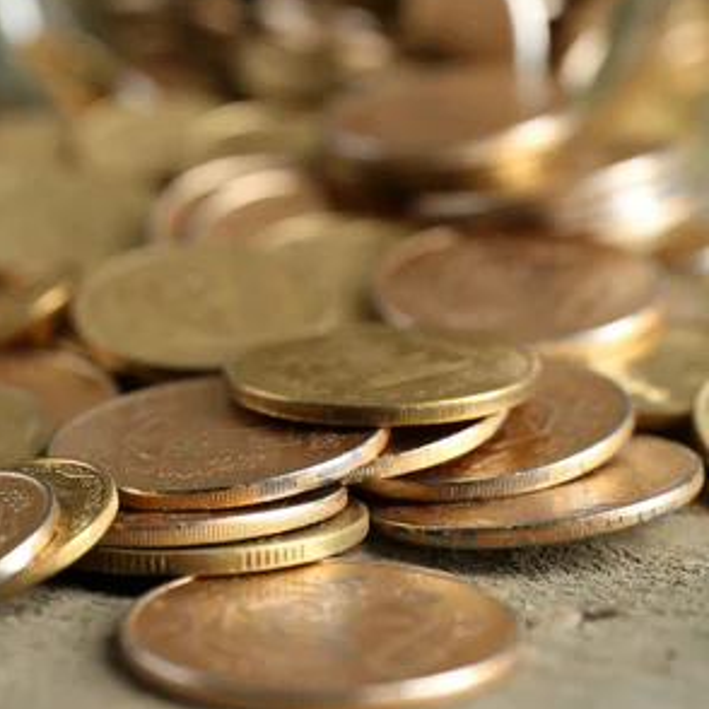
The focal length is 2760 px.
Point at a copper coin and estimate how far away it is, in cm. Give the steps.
Position in the image: (319, 640)
Edge pixels: (121, 645), (517, 635)
Span in pixels = √((517 - 121)² + (645 - 635)²) = 396 px
Physical span ≈ 2.1 cm
Distance = focal length × physical span / span in pixels = 2760 × 2.1 / 396 = 14.6 cm
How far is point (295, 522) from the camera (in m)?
0.155
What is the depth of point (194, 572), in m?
0.154
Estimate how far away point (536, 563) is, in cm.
16.1
